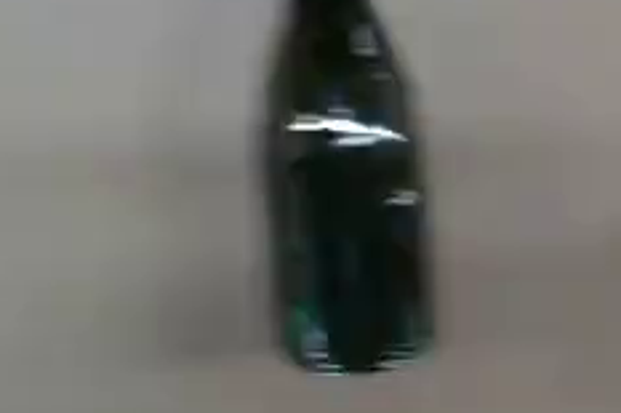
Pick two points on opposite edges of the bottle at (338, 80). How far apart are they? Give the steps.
Actual span ~ 6.8 cm
Endpoints: (269, 85), (402, 76)
Span in the image = sqrt((402 - 269)**2 + (85 - 76)**2) = 133 px
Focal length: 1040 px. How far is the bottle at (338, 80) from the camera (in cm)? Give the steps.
Distance = focal length * actual span / span in the image = 1040 * 6.8 / 133 = 53.2 cm
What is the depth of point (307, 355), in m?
0.538
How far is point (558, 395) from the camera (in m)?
0.640
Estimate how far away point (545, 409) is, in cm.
64.0
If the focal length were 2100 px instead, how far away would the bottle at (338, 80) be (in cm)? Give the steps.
Distance = focal length * actual span / span in the image = 2100 * 6.8 / 133 = 107.4 cm
